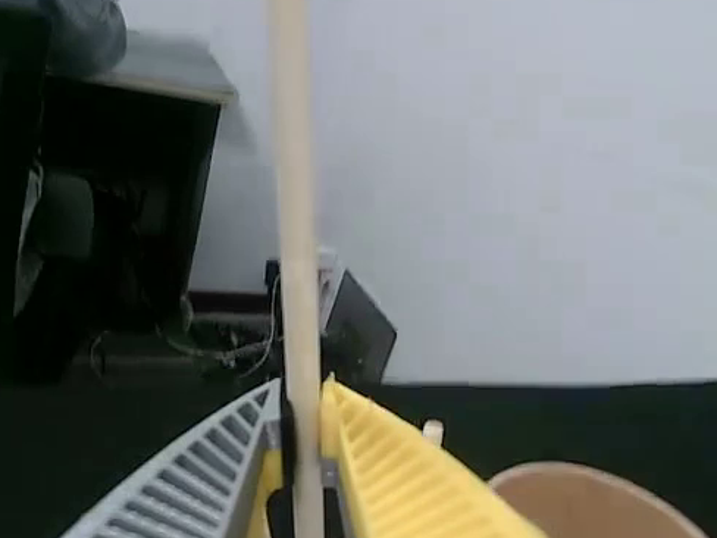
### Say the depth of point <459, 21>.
1091 millimetres.

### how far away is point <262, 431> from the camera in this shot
109 millimetres.

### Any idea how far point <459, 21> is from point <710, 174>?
495 millimetres.

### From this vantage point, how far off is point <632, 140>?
844 millimetres.

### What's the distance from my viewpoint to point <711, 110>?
763 millimetres.

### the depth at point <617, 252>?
857 millimetres.

